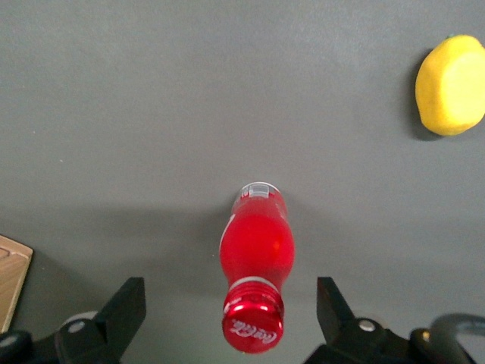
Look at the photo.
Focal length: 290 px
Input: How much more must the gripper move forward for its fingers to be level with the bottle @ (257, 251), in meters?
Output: 0.010 meters
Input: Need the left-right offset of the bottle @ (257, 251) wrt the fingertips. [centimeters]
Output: right by 1.6 centimeters
